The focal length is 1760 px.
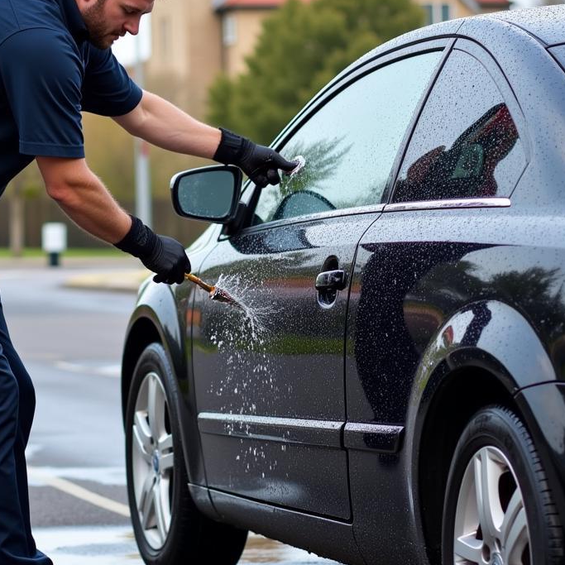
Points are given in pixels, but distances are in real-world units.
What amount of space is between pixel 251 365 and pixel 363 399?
0.80 meters

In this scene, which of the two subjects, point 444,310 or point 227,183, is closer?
point 444,310

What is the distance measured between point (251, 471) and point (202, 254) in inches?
39.5

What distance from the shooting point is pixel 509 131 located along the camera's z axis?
13.0ft

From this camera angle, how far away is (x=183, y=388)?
5.69 meters

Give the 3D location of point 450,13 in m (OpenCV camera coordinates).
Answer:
(7.14, -11.43, 74.86)

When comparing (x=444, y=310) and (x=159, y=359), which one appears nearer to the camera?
(x=444, y=310)

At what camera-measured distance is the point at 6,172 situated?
5.00 meters

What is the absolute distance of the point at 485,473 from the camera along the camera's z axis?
378cm

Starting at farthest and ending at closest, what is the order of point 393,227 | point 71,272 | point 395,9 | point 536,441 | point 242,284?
point 395,9
point 71,272
point 242,284
point 393,227
point 536,441

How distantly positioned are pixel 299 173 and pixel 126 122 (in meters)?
0.80

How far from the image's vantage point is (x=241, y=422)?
514 cm

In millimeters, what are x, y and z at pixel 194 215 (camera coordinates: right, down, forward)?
(-273, -209, 5483)

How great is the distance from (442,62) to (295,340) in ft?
2.78

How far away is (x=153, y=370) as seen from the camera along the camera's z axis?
6033mm

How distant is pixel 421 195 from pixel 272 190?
1225 mm

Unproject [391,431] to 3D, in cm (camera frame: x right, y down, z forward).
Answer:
(26, 35, 416)

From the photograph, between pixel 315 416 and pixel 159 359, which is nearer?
pixel 315 416

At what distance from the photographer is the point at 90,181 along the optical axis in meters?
4.82

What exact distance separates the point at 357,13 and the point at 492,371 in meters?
53.1

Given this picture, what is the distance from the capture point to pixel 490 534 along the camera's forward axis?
379 centimetres

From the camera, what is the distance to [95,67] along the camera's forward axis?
5504 mm

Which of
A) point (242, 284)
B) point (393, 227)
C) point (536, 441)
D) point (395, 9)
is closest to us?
point (536, 441)
